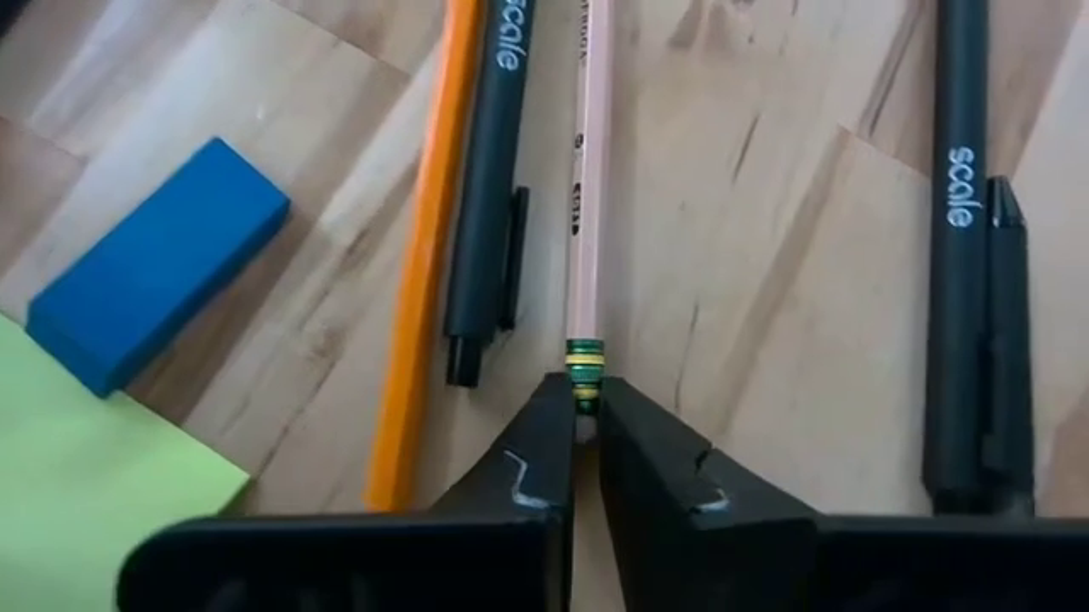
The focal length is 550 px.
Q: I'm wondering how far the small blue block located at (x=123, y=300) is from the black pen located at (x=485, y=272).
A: 5.8 cm
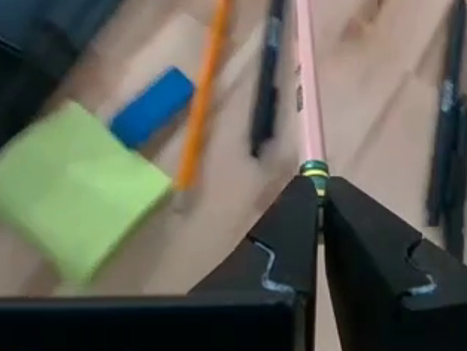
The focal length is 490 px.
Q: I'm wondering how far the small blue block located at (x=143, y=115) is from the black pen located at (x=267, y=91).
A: 6.9 cm
